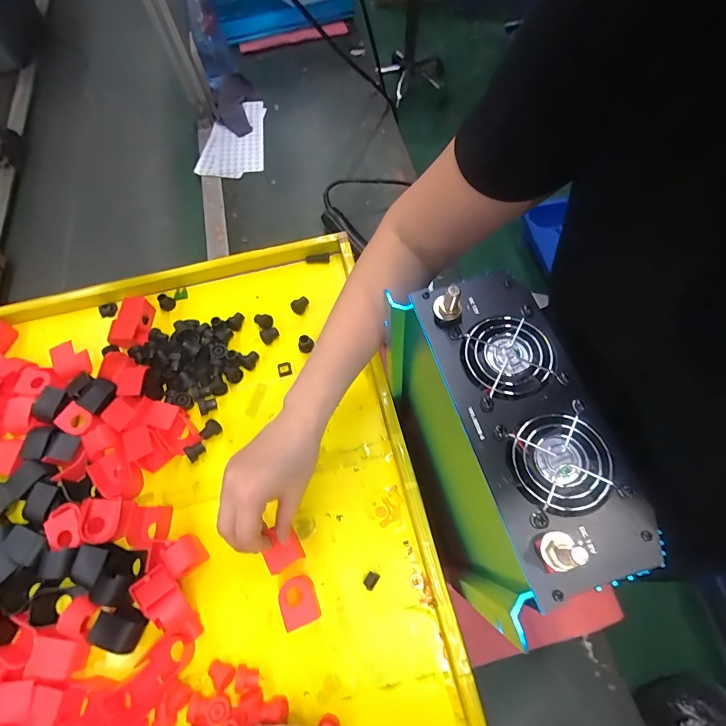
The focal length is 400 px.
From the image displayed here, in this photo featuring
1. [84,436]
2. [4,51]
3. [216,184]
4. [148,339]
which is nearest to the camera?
[84,436]

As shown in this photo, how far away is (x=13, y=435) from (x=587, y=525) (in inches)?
22.85

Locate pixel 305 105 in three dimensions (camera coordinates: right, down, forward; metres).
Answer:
(-0.133, -0.599, 0.922)

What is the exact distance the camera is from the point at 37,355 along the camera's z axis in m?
0.498

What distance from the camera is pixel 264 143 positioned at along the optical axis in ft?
2.659

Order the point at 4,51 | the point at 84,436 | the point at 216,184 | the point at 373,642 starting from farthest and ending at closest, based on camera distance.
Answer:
the point at 4,51, the point at 216,184, the point at 84,436, the point at 373,642

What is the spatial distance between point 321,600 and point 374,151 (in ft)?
2.730

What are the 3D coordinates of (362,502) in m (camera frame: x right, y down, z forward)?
(-0.001, 0.154, 0.437)

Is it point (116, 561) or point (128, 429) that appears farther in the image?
point (128, 429)

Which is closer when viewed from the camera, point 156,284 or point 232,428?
point 232,428

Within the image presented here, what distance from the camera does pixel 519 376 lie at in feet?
0.803

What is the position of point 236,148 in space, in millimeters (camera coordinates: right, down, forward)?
(-266, -451, 833)

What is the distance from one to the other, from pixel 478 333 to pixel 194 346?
1.185ft

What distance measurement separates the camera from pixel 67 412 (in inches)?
17.93

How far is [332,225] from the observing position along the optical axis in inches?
28.21

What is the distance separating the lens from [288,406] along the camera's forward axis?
38.8 cm

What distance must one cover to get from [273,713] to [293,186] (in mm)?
813

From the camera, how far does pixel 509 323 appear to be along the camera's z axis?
0.841ft

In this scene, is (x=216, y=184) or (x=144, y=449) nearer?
(x=144, y=449)

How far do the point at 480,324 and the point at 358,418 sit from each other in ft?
0.805

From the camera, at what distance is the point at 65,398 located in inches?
18.14

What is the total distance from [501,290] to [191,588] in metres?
0.414

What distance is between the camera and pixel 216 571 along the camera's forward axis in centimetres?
41.6
